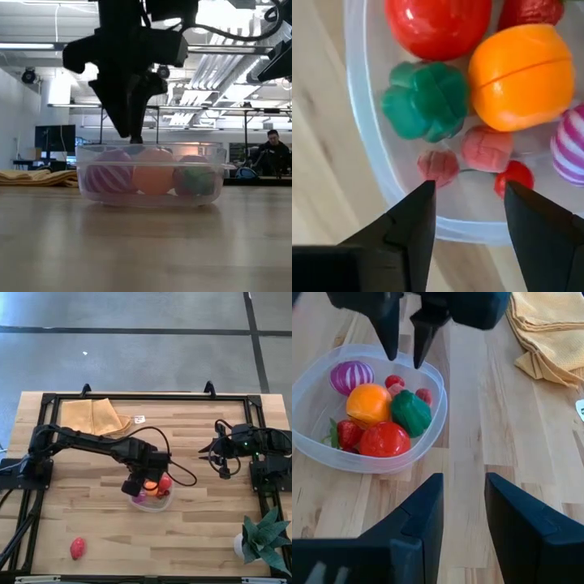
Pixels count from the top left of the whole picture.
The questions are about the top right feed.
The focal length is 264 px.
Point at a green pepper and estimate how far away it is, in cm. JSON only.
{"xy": [427, 100], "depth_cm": 11.9}
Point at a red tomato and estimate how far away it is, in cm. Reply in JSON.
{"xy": [437, 25], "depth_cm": 11.7}
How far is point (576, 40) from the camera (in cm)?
15.8
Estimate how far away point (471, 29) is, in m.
0.124
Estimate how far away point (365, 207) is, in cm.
20.1
